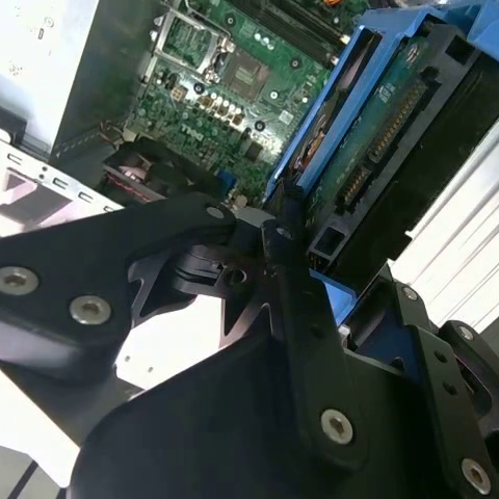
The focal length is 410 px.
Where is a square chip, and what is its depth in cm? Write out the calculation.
Location: (245, 75)
Edges: (228, 65), (263, 85)
Span in pixels = sqrt((263 - 228)**2 + (85 - 65)**2) = 40 px
Real span ~ 4.1 cm
Depth = focal length * real span / span in pixels = 410 * 4.1 / 40 = 42.0 cm
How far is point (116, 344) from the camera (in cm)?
6.8
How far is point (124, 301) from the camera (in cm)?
7.4
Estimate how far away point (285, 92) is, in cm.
43.3
